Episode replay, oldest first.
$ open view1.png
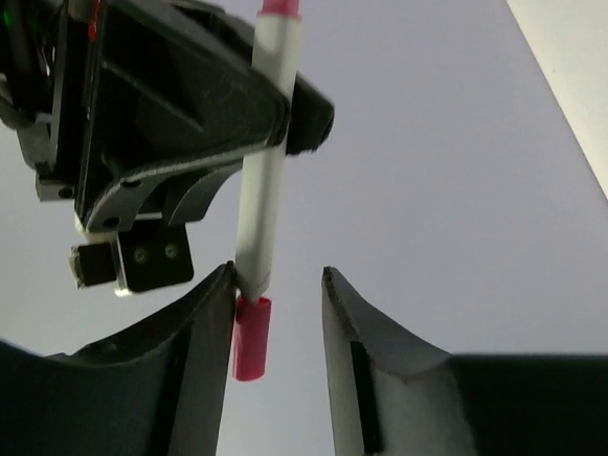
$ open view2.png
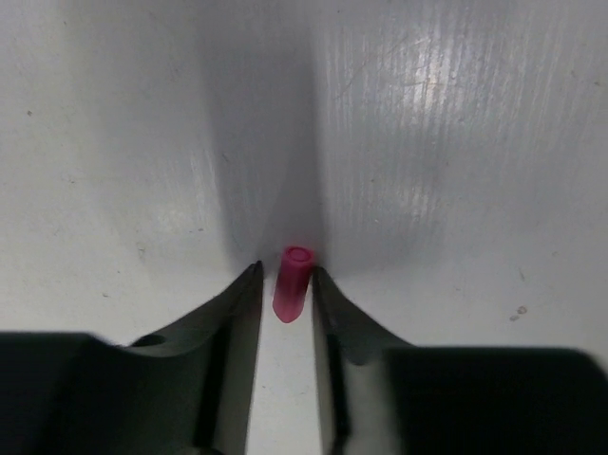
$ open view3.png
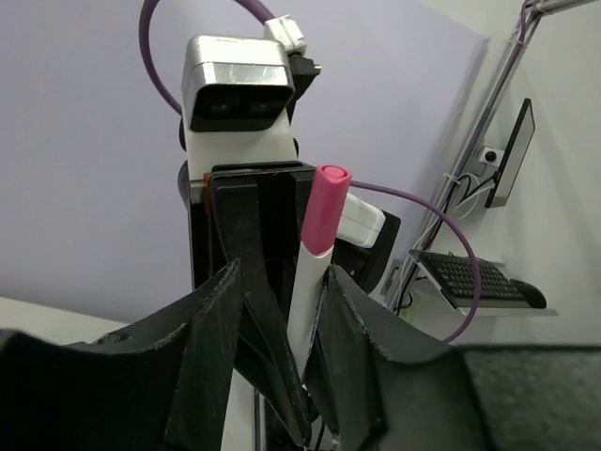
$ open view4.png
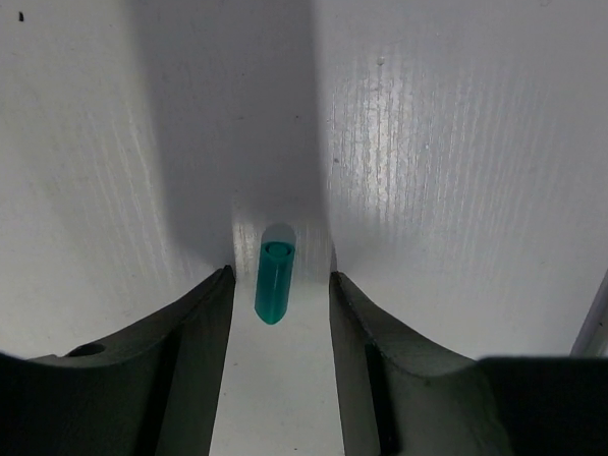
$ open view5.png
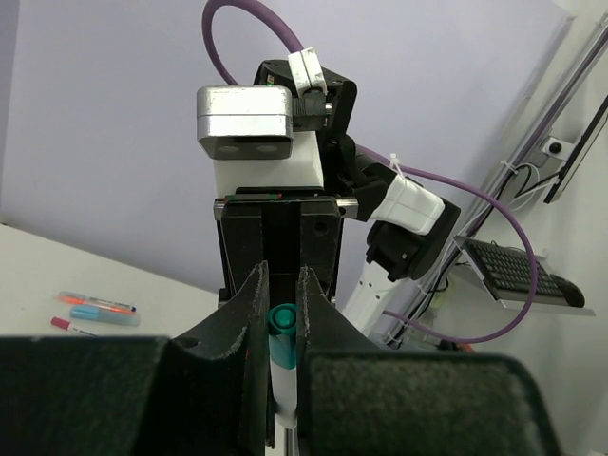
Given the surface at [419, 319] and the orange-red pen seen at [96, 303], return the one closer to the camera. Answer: Looks like the orange-red pen seen at [96, 303].
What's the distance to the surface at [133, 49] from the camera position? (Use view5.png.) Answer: Depth: 709 mm.
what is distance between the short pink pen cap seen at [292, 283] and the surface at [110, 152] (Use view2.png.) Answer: About 81 mm.
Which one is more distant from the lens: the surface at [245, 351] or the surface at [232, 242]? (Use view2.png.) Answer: That would be the surface at [232, 242].
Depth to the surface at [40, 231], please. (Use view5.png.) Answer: Approximately 860 mm.
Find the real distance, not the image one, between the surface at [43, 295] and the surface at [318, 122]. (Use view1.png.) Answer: It comes to 895 mm.
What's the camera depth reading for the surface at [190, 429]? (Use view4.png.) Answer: Around 92 mm.
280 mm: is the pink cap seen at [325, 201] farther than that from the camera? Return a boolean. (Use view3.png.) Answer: False
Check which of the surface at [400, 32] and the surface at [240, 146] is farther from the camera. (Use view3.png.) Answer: The more distant is the surface at [400, 32].
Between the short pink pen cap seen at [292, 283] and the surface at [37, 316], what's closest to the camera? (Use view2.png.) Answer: Should be the short pink pen cap seen at [292, 283].
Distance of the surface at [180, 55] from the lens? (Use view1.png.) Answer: It's about 122 mm away.
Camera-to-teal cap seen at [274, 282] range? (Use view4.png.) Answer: I'd estimate 141 mm.
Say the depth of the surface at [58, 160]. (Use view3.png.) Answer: Roughly 755 mm from the viewpoint.
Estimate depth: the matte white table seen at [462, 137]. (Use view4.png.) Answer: About 125 mm from the camera.
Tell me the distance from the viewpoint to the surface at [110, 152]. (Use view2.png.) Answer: Close to 126 mm.
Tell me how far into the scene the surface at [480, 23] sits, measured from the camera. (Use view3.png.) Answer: I'd estimate 796 mm.
